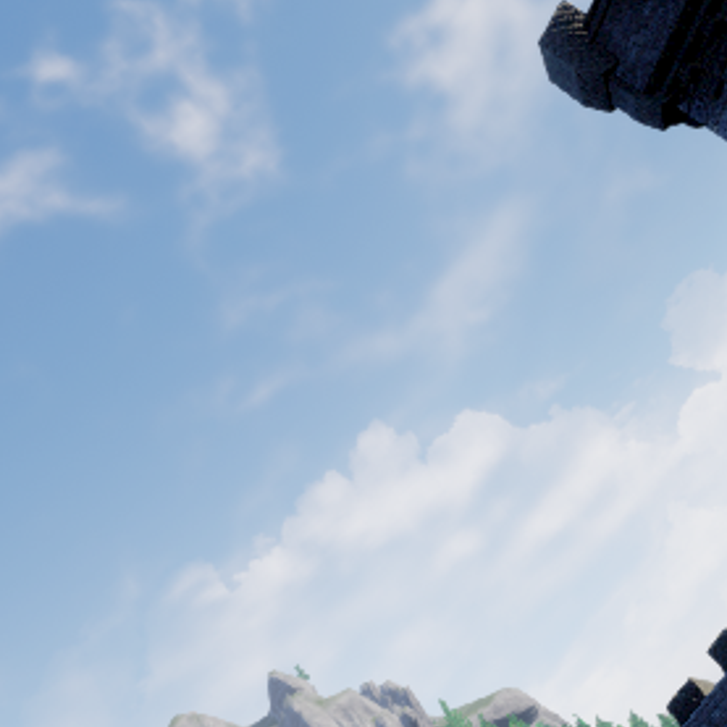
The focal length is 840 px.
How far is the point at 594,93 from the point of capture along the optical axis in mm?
16688

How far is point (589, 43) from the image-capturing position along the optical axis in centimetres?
1631

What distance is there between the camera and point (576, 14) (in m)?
16.7

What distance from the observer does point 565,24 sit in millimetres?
16731

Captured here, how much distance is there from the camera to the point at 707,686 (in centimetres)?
2878
